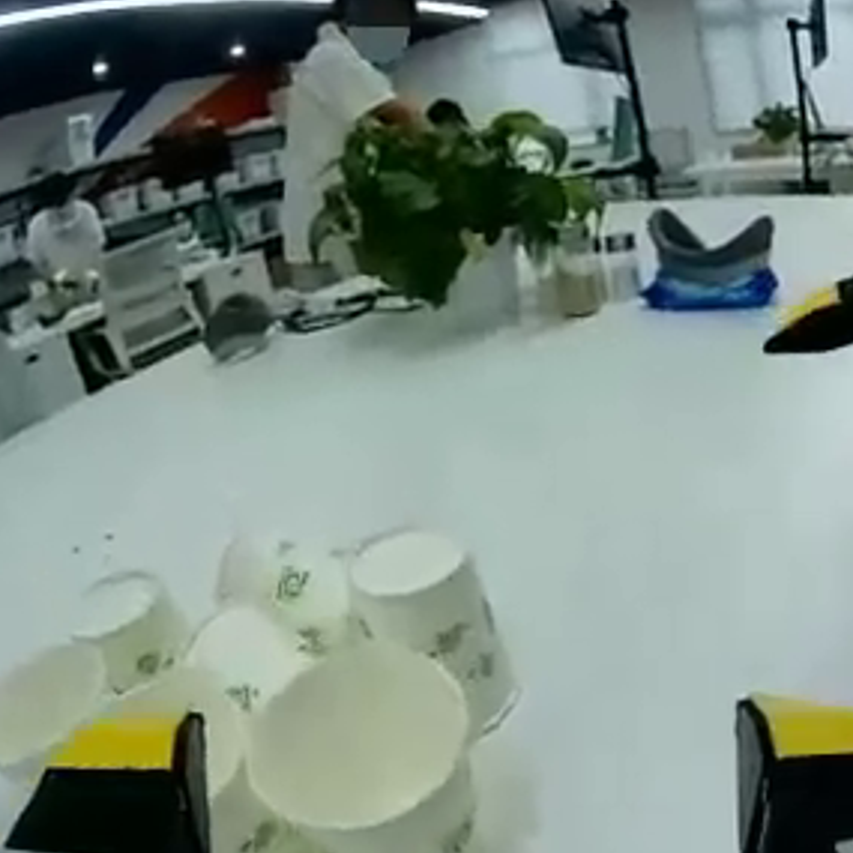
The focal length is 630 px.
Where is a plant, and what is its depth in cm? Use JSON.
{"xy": [429, 196], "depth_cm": 73.2}
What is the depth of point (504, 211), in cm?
79.1
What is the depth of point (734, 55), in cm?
448.8
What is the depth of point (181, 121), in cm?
520.4
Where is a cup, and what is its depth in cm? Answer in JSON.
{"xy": [363, 740], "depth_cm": 18.0}
